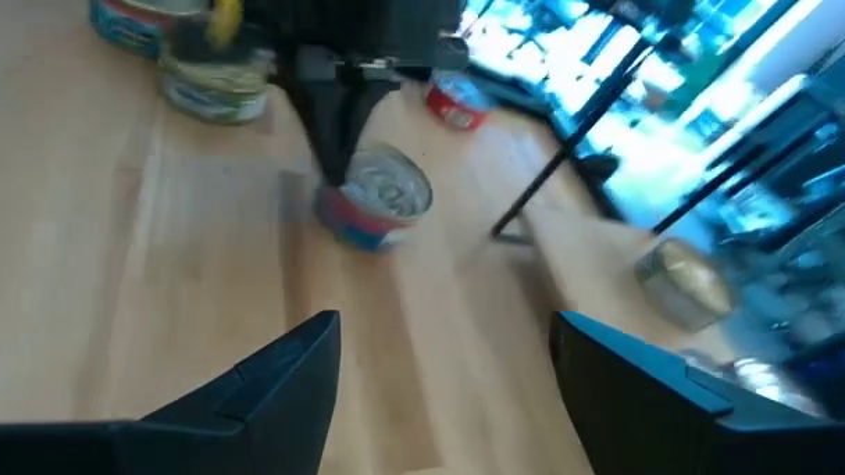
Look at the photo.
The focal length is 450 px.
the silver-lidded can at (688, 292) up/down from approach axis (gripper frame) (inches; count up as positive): -4
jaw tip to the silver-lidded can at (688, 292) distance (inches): 14
